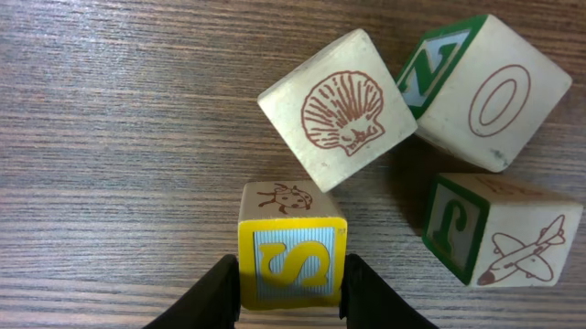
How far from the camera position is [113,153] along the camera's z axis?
10.0 centimetres

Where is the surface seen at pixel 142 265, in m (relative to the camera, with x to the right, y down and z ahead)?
(-0.058, 0.038, 0.112)

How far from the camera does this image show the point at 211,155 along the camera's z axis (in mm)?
103

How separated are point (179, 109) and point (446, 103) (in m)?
0.079

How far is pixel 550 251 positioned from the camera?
89 mm

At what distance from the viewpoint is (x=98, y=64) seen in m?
0.092

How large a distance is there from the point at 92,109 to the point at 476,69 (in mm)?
112

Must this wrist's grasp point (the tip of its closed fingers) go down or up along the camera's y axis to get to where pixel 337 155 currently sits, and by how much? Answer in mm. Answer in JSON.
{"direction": "up", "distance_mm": 36}

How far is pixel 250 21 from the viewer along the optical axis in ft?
0.303

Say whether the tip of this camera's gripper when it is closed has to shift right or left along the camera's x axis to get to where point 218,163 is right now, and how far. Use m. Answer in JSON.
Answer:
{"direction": "left", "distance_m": 0.026}

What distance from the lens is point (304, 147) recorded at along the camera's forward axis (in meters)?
0.074

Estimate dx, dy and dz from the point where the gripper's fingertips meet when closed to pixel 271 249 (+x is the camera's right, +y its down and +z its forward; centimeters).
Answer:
(-0.5, -1.1, -1.4)

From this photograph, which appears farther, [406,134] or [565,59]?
[565,59]

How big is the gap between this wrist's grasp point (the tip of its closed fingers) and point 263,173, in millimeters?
34

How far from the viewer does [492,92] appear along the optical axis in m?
0.074

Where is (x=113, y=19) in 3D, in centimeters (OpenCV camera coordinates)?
(-5.5, -4.4, 8.9)

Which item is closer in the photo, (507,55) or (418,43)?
(507,55)

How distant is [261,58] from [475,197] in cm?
7.9

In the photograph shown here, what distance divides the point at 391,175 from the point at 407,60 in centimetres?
4.0

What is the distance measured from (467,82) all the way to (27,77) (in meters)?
0.127

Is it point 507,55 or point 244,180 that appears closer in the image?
point 507,55

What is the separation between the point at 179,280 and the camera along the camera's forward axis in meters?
0.115

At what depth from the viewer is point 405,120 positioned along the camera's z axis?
7.5cm

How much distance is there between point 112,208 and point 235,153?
49mm

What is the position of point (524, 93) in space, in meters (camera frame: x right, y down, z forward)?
(0.058, -0.018, 0.075)
